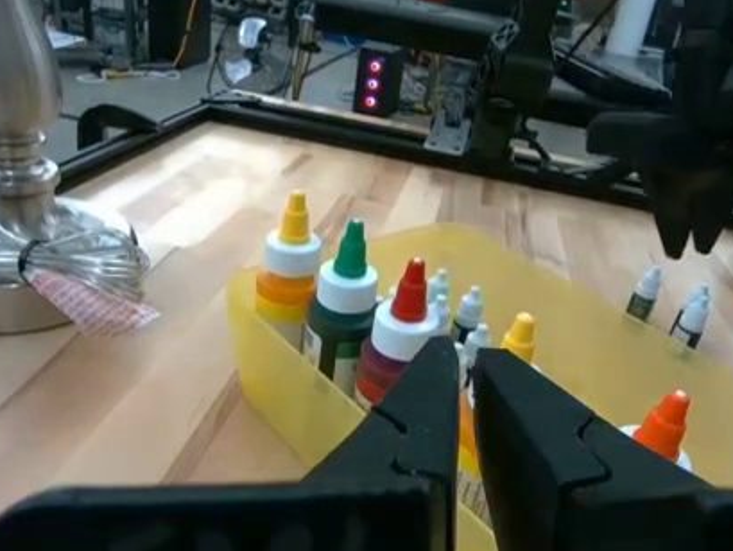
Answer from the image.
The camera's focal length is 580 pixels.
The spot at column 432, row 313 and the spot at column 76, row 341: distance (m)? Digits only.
0.275
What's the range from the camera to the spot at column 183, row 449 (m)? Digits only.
0.333
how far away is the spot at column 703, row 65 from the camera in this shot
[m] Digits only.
0.346
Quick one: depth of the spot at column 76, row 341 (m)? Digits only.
0.414
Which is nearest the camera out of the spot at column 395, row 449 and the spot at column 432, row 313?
spot at column 395, row 449
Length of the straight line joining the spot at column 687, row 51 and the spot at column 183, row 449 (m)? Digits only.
0.391
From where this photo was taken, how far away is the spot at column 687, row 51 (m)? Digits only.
0.353
